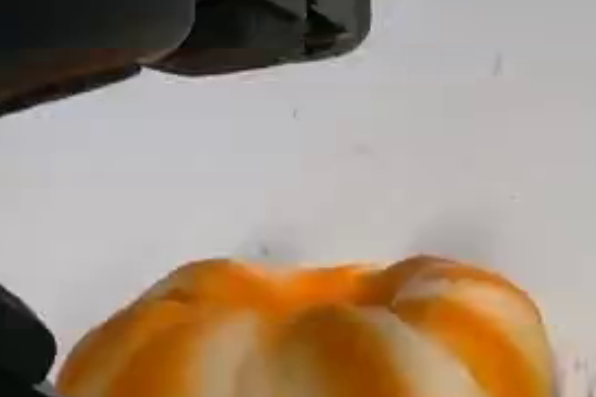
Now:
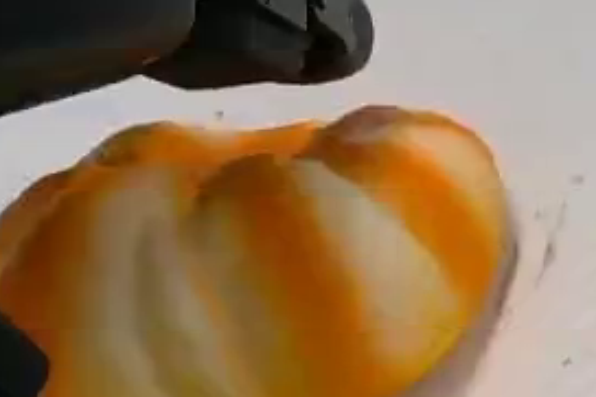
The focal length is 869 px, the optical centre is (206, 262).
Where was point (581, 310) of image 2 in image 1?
out of view
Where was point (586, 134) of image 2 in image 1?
out of view
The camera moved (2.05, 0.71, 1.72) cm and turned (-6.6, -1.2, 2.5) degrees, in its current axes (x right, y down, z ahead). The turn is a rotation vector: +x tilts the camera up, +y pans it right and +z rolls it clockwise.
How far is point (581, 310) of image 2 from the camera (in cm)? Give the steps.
Same point in image 1: out of view, so can't triangulate
Depth: about 15.9 cm
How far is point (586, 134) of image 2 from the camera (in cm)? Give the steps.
Same point in image 1: out of view, so can't triangulate
Depth: about 19.0 cm
